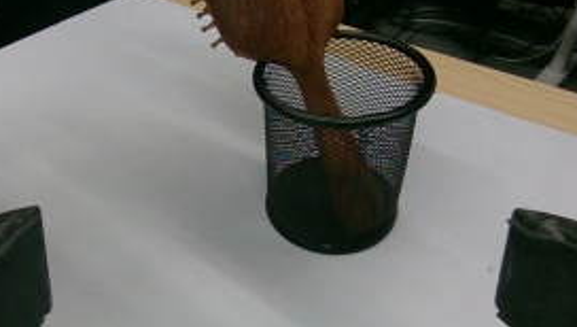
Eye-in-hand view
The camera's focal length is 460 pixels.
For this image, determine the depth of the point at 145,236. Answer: Somewhere near 28 centimetres.
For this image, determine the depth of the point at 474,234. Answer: Somewhere near 29 centimetres.
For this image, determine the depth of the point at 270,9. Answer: Somewhere near 23 centimetres.
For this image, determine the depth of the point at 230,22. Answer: Somewhere near 23 centimetres.
